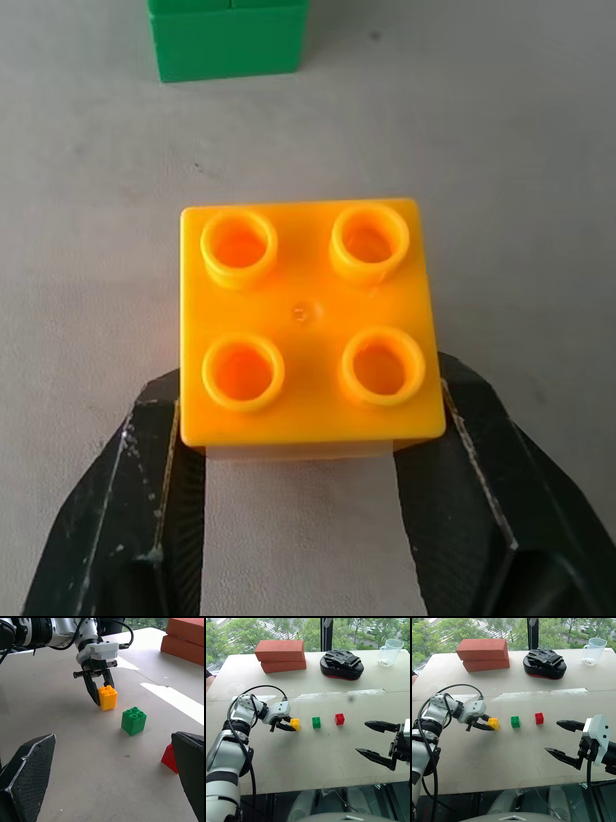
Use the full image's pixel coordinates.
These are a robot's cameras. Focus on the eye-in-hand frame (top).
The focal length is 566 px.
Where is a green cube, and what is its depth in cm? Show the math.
Position in the image: (225, 38)
Edge pixels: (153, 41), (303, 41)
Span in the image = 303 - 153 = 150 px
True span: about 3.5 cm
Distance from the camera = focal length * true span / span in the image = 566 * 3.5 / 150 = 13.2 cm
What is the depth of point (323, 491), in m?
0.102
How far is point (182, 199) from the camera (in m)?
0.131
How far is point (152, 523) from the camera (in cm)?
6.4
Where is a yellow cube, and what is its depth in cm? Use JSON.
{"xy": [308, 325], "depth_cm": 7.3}
